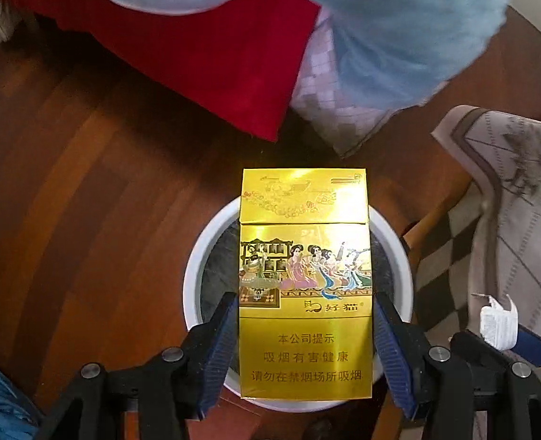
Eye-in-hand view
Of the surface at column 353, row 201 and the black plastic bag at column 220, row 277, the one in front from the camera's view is the surface at column 353, row 201.
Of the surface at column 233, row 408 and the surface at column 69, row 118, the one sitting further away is the surface at column 69, row 118.
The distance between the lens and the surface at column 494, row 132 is 0.311 m.
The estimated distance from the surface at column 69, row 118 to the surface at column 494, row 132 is 0.953 m.
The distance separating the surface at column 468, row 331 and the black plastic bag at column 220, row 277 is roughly 0.285 m.
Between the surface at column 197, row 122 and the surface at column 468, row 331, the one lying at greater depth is the surface at column 197, row 122.
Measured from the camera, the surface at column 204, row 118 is 0.651 m away.
